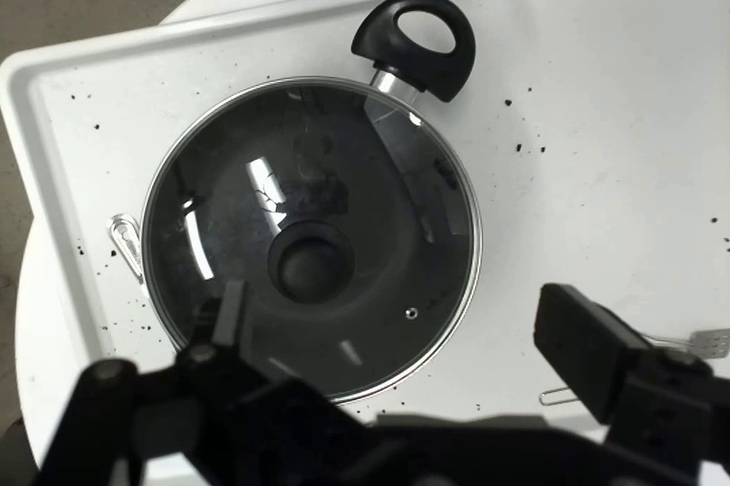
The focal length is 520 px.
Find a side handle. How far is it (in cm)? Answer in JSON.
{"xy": [449, 62], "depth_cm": 34.3}
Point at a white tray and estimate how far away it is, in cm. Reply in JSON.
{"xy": [612, 148], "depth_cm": 47.0}
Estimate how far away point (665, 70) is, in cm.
45.3
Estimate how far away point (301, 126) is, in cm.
42.9
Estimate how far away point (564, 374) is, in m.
0.15
